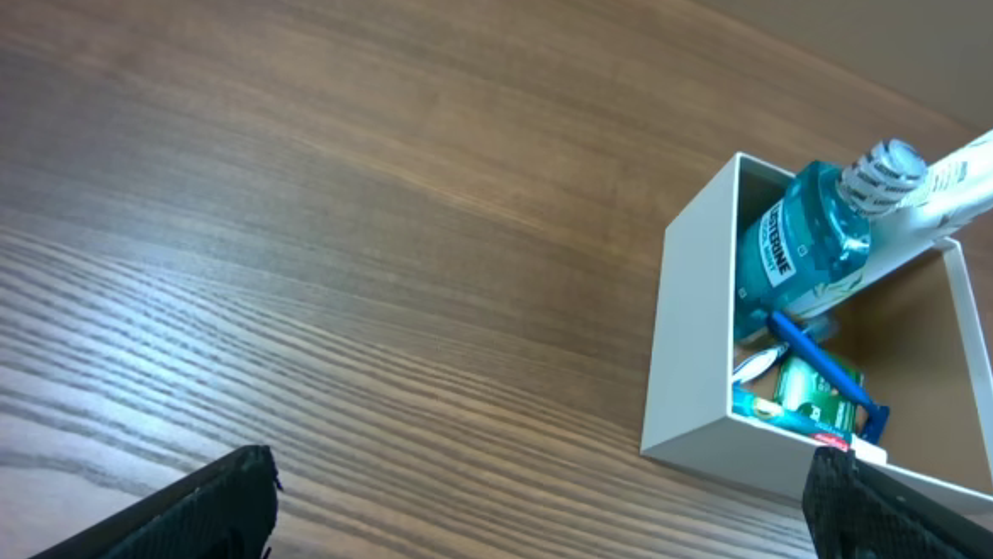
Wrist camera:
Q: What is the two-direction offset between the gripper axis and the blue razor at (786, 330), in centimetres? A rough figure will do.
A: Shift 17 centimetres right and 13 centimetres down.
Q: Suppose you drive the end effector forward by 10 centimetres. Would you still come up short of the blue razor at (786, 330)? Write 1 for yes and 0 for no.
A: 1
